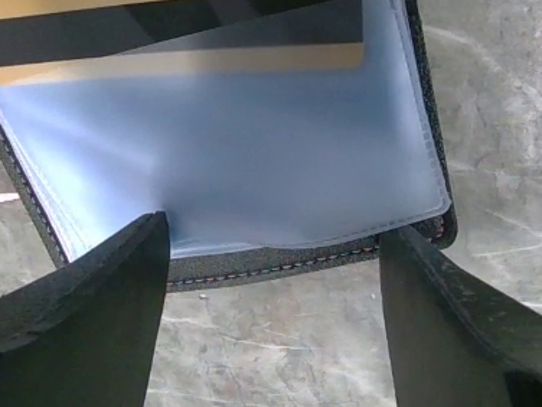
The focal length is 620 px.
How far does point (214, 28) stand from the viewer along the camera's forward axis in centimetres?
12.7

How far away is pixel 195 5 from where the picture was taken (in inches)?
4.85

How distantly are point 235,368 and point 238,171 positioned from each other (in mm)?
65

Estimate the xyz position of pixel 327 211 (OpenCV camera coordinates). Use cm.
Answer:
(1.4, 0.2, 15.1)

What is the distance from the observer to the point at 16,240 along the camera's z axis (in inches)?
6.72

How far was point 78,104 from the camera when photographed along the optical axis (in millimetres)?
142

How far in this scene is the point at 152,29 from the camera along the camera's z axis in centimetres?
12.8

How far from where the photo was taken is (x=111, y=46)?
5.17 inches

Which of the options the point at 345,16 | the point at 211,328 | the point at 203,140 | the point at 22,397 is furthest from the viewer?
the point at 211,328

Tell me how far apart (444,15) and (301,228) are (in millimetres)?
61

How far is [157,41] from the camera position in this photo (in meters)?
0.130

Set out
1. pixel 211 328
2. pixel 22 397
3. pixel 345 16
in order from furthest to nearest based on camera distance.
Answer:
1. pixel 211 328
2. pixel 345 16
3. pixel 22 397

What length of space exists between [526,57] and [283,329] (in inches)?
3.74

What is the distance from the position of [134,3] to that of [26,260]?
8.4cm

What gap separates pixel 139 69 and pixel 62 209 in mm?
44

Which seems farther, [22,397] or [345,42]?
[345,42]

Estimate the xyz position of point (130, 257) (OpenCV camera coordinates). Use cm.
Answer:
(-2.6, 1.0, 11.7)

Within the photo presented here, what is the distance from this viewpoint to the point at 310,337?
6.88 inches

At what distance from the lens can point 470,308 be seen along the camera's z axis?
90 millimetres

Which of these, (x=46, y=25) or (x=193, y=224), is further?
(x=193, y=224)

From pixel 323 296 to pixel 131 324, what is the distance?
0.063m

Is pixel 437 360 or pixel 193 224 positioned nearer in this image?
pixel 437 360

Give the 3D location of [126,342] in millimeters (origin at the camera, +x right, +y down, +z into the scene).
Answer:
(-26, 25, 115)
